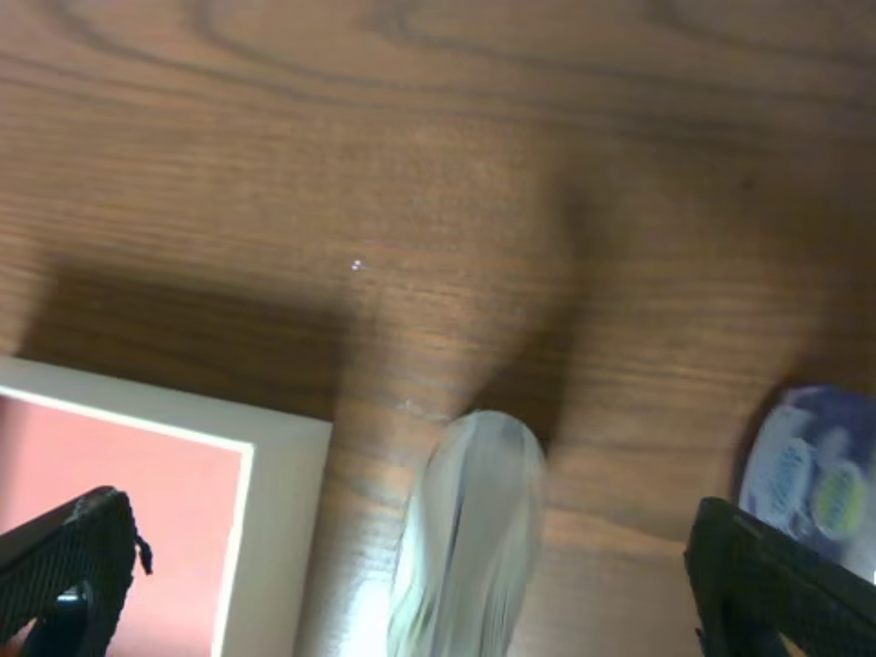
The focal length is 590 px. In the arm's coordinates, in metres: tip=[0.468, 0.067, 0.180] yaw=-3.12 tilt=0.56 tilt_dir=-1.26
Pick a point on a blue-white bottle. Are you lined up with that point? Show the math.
Blue-white bottle: pixel (873, 479)
Spot straight below the gripper: (476, 443)
Offset right in the image ≈ 0.117 m
Offset up in the image ≈ 0.000 m
Image right, in the arm's axes = (cos(yaw), sin(yaw)) = (cos(-3.12), sin(-3.12)) = (-1.000, -0.022)
Image up, in the arm's axes = (-sin(yaw), cos(yaw)) = (0.022, -1.000)
Move = offset right * image right + offset up * image up = 0.117 * (-1.000, -0.022) + 0.000 * (0.022, -1.000) = (-0.117, -0.003) m
New position = tip + move = (0.468, 0.067) + (-0.117, -0.003) = (0.351, 0.064) m
Length of the move = sqrt((-0.117)^2 + (-0.003)^2) = 0.117 m
Lined up (within 0.02 m)? 0.117 >= 0.02, so no
